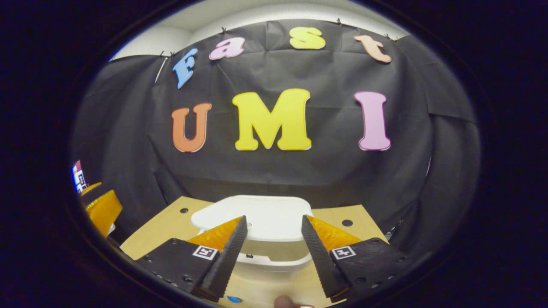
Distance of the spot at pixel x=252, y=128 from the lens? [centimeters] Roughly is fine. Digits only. 59
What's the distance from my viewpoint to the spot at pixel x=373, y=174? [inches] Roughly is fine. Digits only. 21
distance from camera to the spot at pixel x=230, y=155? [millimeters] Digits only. 633
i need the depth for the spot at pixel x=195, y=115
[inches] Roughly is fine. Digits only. 25
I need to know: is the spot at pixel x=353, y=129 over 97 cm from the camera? No.
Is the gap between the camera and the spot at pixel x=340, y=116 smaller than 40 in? Yes.
